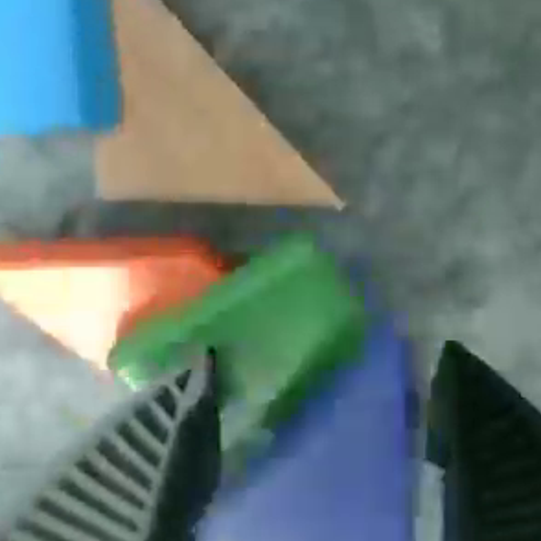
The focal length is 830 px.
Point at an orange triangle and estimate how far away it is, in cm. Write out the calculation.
Pixel: (85, 293)
Edge pixels: (97, 240), (101, 369)
Size in pixels = √((101 - 97)² + (369 - 240)²) = 129 px
True size ≈ 2.0 cm
Depth = focal length · true size / size in pixels = 830 · 2.0 / 129 = 12.9 cm
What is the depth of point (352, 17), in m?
0.12
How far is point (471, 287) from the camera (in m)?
0.14
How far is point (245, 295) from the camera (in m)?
0.11
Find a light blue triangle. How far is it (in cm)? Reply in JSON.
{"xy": [19, 23], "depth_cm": 10.5}
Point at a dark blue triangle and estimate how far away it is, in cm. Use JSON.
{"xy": [333, 484], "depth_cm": 11.7}
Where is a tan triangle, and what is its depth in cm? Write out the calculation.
Pixel: (184, 116)
Edge pixels: (97, 187), (224, 72)
Size in pixels = √((224 - 97)² + (187 - 72)²) = 171 px
True size ≈ 2.4 cm
Depth = focal length · true size / size in pixels = 830 · 2.4 / 171 = 11.6 cm
